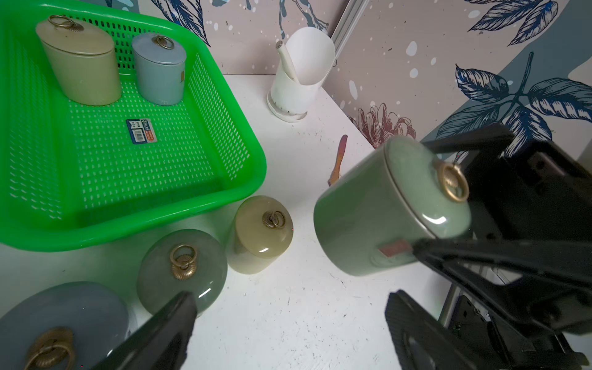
Lateral offset direction of the green tea canister at (368, 217) relative to the TCP: left or right? right
From this vantage point, how far off is the green tea canister at (368, 217), in inches? Say it as you would aloud. five inches
